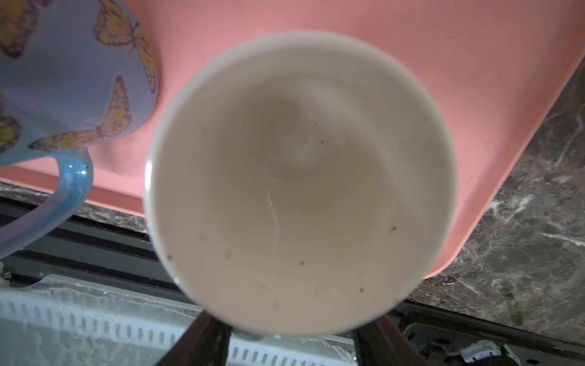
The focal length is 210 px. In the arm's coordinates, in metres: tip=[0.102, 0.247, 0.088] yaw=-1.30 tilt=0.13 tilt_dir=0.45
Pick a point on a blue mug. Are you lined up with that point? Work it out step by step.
Blue mug: pixel (80, 73)
Spot straight below the gripper: (292, 212)
Offset right in the picture ≈ -0.084 m
Offset up in the picture ≈ 0.090 m
Picture right, in the arm's axes = (cos(yaw), sin(yaw)) = (cos(-1.30), sin(-1.30)) = (0.267, -0.964)
Picture up, in the arm's axes = (-sin(yaw), cos(yaw)) = (0.964, 0.267)
Move = offset right * picture right + offset up * picture up = -0.084 * (0.267, -0.964) + 0.090 * (0.964, 0.267) = (0.064, 0.105) m
Target = tip + move = (0.102, 0.247) + (0.064, 0.105) = (0.166, 0.352) m
Length of the move = sqrt(0.064^2 + 0.105^2) = 0.123 m
Lined up (within 0.02 m)? 0.123 >= 0.02, so no
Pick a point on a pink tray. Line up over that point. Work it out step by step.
Pink tray: pixel (494, 56)
Spot straight below the gripper: (292, 212)
Offset right in the picture ≈ 0.129 m
Offset up in the picture ≈ 0.107 m
Picture right, in the arm's axes = (cos(yaw), sin(yaw)) = (cos(-1.30), sin(-1.30)) = (0.267, -0.964)
Picture up, in the arm's axes = (-sin(yaw), cos(yaw)) = (0.964, 0.267)
Move = offset right * picture right + offset up * picture up = 0.129 * (0.267, -0.964) + 0.107 * (0.964, 0.267) = (0.138, -0.096) m
Target = tip + move = (0.102, 0.247) + (0.138, -0.096) = (0.240, 0.151) m
Length of the move = sqrt(0.138^2 + (-0.096)^2) = 0.168 m
Lined up already (within 0.02 m)? 0.168 >= 0.02, so no
